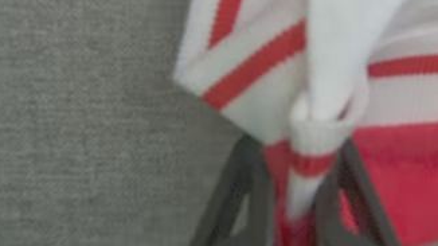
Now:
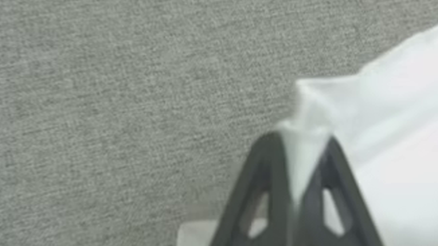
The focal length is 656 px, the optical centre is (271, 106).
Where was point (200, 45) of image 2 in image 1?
out of view
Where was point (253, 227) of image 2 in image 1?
on the gripper
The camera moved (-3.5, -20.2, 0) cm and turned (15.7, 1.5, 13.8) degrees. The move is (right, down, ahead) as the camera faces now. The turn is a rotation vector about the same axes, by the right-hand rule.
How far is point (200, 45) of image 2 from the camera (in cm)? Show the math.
In image 1: out of view, so can't triangulate
Depth: about 22.5 cm
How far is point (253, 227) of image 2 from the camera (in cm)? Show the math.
In image 1: it moves with the camera, so can't triangulate
Depth: about 9.3 cm
